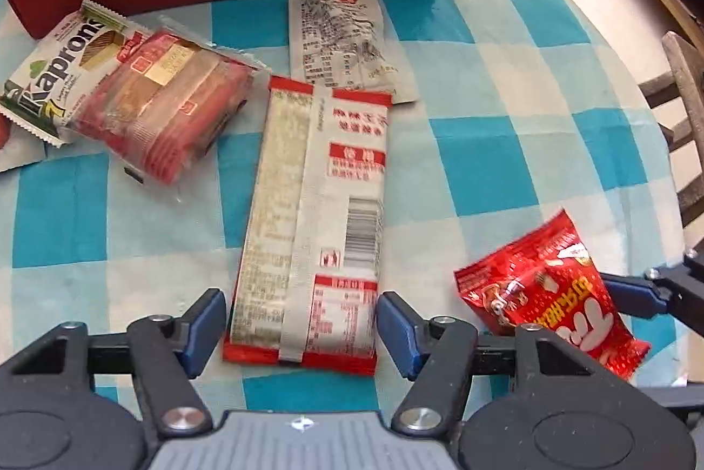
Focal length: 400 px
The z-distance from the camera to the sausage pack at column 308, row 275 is sixteen centimetres.
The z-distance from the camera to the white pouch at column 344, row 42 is twenty centimetres.
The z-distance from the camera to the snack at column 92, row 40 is nineteen centimetres.
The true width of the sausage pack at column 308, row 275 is six centimetres.
